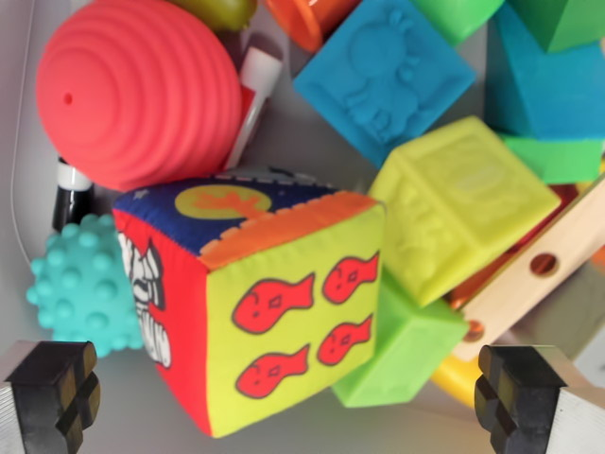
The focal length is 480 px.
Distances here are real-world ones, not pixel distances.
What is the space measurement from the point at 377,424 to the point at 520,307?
116 mm

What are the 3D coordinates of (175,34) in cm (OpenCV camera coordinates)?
(-4.9, -7.2, 17.8)

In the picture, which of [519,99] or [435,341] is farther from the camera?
[435,341]

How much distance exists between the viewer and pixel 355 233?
0.175m

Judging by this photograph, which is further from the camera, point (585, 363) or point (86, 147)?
point (585, 363)

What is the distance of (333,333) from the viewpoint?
185mm

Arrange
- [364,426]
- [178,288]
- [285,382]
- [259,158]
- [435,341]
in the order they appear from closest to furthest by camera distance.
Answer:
[178,288] < [285,382] < [435,341] < [259,158] < [364,426]

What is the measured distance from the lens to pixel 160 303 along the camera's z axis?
17.5cm

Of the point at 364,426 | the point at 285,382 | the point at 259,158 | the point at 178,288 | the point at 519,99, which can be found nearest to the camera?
the point at 178,288

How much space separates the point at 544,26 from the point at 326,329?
16.4 cm

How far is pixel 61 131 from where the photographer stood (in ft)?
0.586

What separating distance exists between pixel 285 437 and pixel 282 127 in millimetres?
188

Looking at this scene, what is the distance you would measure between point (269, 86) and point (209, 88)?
5.3 cm

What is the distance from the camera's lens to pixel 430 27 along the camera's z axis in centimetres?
19.0

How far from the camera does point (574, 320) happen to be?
22.4 centimetres

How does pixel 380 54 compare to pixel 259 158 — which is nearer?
pixel 380 54

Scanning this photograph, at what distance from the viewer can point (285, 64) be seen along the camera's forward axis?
0.785 ft

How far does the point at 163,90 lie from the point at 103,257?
8.4 cm

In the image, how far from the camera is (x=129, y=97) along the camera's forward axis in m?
0.170

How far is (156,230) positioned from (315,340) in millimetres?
70

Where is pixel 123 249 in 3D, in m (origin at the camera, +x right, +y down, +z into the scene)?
(-0.076, 0.008, 0.197)

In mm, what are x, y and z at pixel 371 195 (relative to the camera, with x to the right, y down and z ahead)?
(28, -15, 217)

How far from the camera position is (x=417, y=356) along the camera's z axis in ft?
0.763
